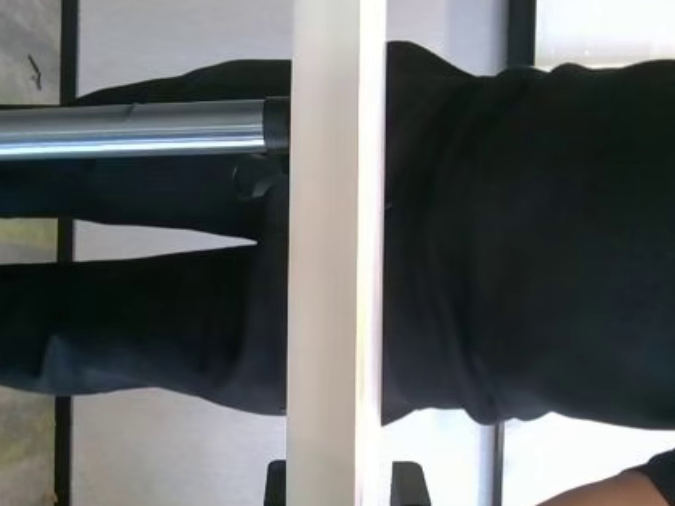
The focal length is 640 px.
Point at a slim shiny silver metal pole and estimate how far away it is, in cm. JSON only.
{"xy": [203, 126], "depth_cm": 33.9}
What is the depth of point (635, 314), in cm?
50.9
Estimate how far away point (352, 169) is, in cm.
12.8
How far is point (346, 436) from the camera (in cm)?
12.8
